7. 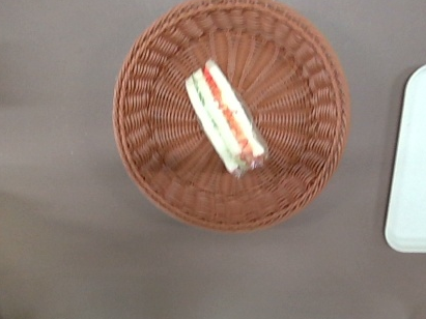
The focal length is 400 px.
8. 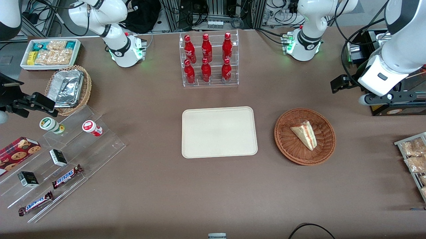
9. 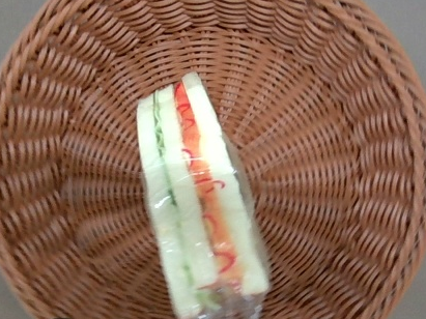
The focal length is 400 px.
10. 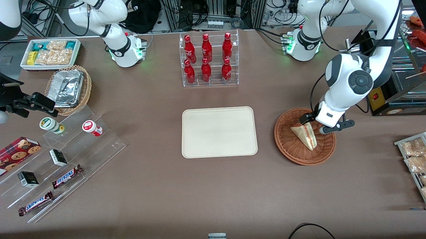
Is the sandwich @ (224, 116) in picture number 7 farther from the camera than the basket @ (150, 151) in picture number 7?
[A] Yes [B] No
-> [B] No
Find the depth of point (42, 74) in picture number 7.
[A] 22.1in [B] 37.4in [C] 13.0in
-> [A] 22.1in
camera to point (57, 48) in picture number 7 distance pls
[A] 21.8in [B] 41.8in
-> [A] 21.8in
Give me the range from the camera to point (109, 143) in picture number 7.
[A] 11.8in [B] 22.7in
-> [B] 22.7in
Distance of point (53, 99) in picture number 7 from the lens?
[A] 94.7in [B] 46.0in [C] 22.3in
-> [C] 22.3in
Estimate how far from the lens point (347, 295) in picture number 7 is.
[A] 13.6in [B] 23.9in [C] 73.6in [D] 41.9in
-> [B] 23.9in
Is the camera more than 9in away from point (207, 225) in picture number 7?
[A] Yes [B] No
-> [A] Yes
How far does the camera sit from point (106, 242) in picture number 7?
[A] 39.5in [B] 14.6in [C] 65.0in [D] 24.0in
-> [D] 24.0in
